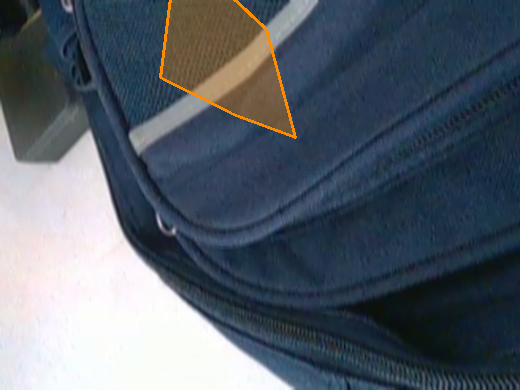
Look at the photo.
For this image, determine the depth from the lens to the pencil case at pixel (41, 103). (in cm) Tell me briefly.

The camera is 36.6cm from the pencil case at pixel (41, 103).

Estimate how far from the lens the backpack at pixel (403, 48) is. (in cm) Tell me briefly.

That's 16.6cm.

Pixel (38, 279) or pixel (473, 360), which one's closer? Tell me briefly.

That's pixel (473, 360).

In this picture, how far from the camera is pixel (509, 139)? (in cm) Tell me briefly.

16.2cm.

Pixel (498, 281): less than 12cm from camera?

nope

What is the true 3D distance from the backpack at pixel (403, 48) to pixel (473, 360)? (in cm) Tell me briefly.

Just about 9.1cm.

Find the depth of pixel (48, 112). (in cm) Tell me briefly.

Looks like 36.2cm.

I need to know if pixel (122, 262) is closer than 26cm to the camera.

nope

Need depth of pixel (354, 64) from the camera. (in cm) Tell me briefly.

The camera is 17.4cm from pixel (354, 64).

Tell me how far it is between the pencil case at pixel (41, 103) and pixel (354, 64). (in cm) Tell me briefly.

I get 24.9cm.

